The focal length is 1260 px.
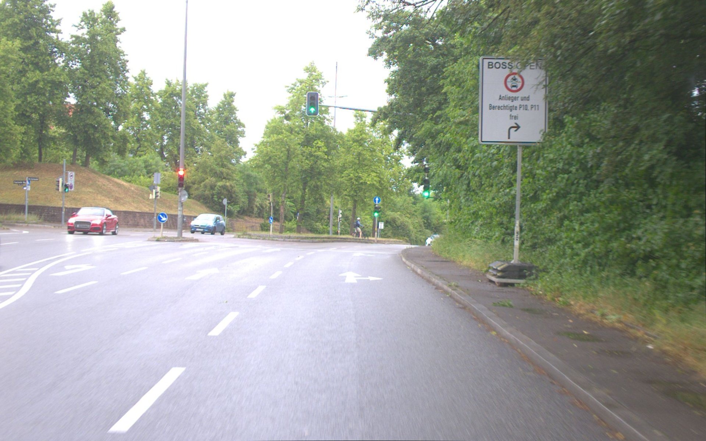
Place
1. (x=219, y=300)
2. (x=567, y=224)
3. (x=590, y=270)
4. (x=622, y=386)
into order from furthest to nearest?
(x=567, y=224), (x=590, y=270), (x=219, y=300), (x=622, y=386)

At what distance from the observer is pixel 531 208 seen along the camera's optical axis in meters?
24.7

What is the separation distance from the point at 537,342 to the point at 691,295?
2253 mm

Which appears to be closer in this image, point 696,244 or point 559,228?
point 696,244

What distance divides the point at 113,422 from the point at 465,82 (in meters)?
33.6

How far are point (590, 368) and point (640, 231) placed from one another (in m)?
7.09

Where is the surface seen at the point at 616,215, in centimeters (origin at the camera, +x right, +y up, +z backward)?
(403, 1, -1911)

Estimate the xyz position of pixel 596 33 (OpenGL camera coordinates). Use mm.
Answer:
(2898, 2135, -14846)

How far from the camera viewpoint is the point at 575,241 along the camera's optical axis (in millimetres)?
22560

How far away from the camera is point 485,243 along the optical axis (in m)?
32.4

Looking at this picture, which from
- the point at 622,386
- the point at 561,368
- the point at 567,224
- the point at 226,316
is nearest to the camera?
the point at 622,386

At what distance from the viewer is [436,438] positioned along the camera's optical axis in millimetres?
8035

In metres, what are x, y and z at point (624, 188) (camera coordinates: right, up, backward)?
(3.82, 0.38, -17.57)

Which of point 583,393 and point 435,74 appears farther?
point 435,74

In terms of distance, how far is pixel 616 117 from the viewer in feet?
64.1

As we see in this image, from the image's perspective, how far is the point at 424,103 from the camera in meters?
44.9

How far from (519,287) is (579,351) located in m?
9.72

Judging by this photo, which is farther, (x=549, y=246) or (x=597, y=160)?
(x=549, y=246)

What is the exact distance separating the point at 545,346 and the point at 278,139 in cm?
6631

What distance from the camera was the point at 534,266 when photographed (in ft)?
73.4

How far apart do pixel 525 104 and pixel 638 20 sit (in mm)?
9745

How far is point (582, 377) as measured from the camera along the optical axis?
10.2 meters

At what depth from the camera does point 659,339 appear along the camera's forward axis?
517 inches
